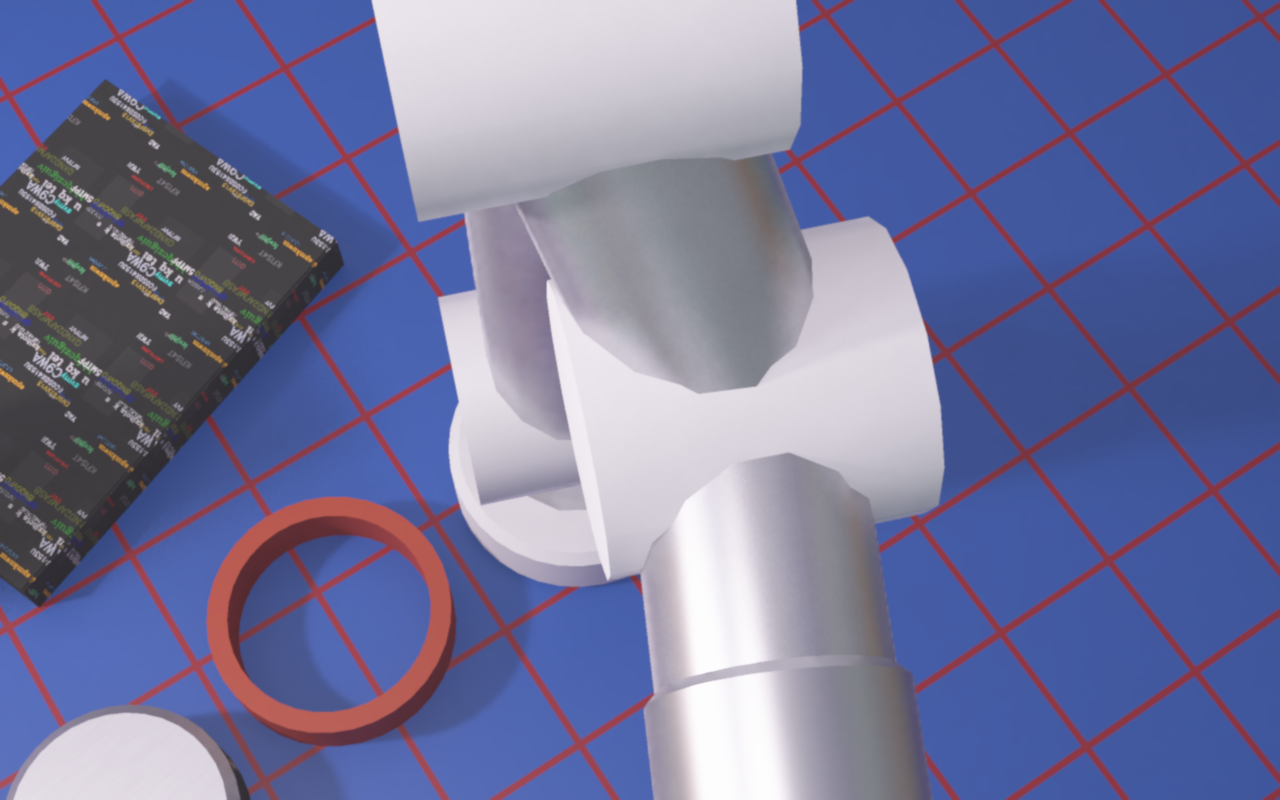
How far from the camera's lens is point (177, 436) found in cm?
76.5

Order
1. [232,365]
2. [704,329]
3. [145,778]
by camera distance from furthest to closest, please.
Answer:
1. [232,365]
2. [145,778]
3. [704,329]

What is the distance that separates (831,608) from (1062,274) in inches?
16.13

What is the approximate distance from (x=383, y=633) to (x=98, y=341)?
163mm

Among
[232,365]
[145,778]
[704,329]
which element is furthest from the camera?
[232,365]

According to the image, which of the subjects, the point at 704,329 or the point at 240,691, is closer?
the point at 704,329

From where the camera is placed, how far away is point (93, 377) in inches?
29.99

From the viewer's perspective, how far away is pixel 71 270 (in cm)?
77.9

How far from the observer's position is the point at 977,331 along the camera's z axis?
0.797m

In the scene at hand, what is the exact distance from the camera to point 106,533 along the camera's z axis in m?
0.762

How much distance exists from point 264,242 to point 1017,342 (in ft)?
1.014

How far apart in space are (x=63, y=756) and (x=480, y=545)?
6.83 inches

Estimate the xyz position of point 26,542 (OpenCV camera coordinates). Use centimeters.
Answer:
(-23.3, 5.4, 73.6)

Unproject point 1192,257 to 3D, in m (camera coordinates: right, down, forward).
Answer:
(0.231, -0.059, 0.810)

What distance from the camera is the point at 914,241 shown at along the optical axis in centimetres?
81.2

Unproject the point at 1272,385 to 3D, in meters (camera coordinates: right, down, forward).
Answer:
(0.257, -0.006, 0.789)

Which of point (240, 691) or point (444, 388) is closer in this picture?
point (240, 691)

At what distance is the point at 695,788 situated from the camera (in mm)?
423

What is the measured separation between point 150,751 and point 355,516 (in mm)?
115

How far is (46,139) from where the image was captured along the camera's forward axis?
2.629 ft

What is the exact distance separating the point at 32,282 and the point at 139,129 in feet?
0.259

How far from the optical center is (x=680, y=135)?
1.285ft
